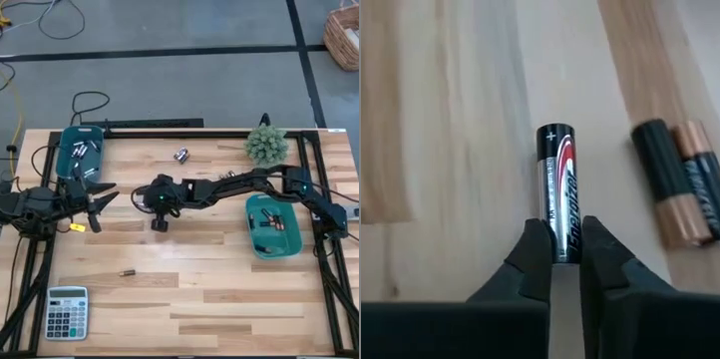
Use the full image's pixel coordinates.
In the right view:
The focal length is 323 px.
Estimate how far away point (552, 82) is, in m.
0.14
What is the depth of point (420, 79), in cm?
13.6
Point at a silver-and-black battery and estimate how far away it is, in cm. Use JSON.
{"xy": [558, 190], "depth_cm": 10.7}
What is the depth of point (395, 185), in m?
0.12
